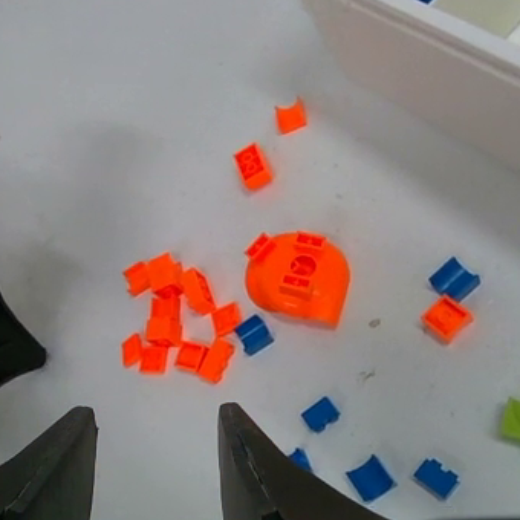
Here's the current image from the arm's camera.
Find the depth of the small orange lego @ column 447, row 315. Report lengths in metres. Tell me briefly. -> Depth: 0.277m.
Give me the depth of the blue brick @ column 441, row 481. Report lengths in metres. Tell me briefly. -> Approximately 0.256m.
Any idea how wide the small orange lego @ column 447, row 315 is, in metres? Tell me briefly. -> Approximately 0.018m.
